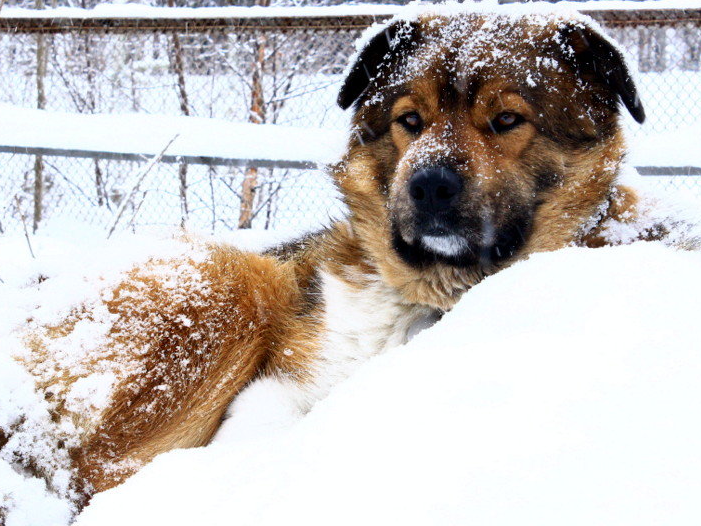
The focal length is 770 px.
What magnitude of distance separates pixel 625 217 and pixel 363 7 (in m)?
3.11

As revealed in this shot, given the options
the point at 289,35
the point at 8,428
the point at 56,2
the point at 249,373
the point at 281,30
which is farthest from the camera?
the point at 56,2

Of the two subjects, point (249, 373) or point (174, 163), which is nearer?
point (249, 373)

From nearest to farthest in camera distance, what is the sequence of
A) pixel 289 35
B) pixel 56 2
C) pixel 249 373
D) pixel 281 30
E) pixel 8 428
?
pixel 8 428, pixel 249 373, pixel 281 30, pixel 289 35, pixel 56 2

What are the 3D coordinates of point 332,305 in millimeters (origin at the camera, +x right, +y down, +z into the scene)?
(-62, 146, 2638)

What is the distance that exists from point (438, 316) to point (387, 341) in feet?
0.73

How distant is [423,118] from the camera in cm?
267

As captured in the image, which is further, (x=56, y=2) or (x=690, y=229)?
(x=56, y=2)

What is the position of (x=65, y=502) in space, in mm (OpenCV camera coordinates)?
(-730, 614, 1927)

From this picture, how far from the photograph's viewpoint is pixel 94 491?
6.56 feet

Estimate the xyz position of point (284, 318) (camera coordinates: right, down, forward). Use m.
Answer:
(-0.22, 0.19, 2.58)

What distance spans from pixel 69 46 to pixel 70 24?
7.85ft

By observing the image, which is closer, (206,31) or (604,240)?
(604,240)

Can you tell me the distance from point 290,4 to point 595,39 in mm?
7071

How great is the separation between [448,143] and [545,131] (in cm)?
36

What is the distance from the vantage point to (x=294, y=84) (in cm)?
704

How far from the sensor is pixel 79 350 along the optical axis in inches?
80.9

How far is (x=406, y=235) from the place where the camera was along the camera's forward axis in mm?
2574

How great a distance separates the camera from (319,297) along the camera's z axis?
2688 mm

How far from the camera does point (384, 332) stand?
254cm

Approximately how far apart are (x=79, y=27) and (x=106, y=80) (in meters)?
2.41

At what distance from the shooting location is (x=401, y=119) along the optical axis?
275cm

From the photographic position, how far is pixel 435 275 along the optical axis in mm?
2605
